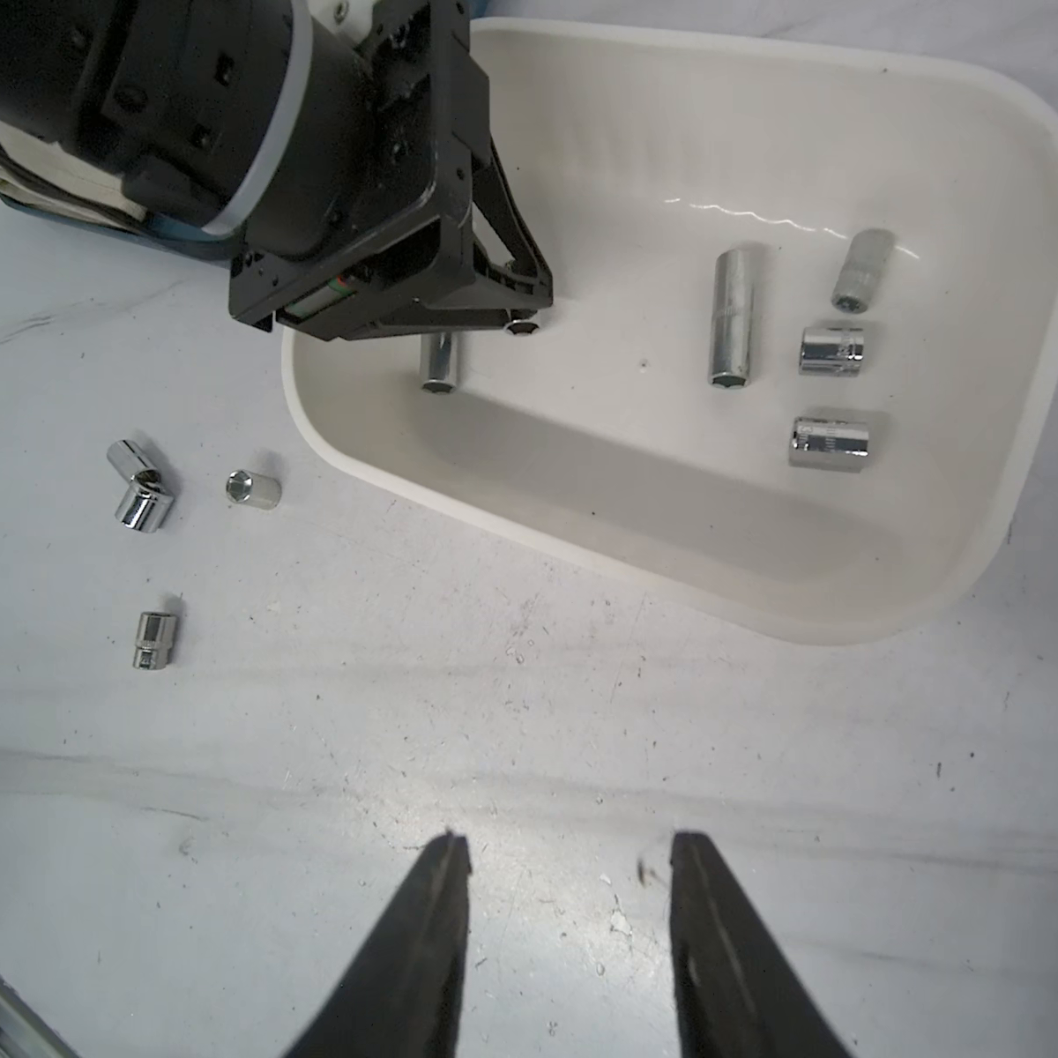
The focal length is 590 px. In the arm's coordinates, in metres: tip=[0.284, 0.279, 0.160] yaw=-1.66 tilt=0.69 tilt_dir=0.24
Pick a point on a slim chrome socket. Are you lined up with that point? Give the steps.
Slim chrome socket: pixel (735, 266)
Going straight down, the gripper lands at: (670, 737)
Gap right in the picture ~ 0.032 m
Gap up in the picture ~ 0.173 m
Picture right, in the arm's axes = (cos(yaw), sin(yaw)) = (cos(-1.66), sin(-1.66)) = (-0.089, -0.996)
Picture up, in the arm's axes = (-sin(yaw), cos(yaw)) = (0.996, -0.089)
Move = gap right * picture right + gap up * picture up = 0.032 * (-0.089, -0.996) + 0.173 * (0.996, -0.089) = (0.169, -0.047) m
Target = tip + move = (0.284, 0.279) + (0.169, -0.047) = (0.453, 0.232) m
Length of the move = sqrt(0.169**2 + (-0.047)**2) = 0.175 m
Lined up (within 0.02 m)? 0.175 >= 0.02, so no
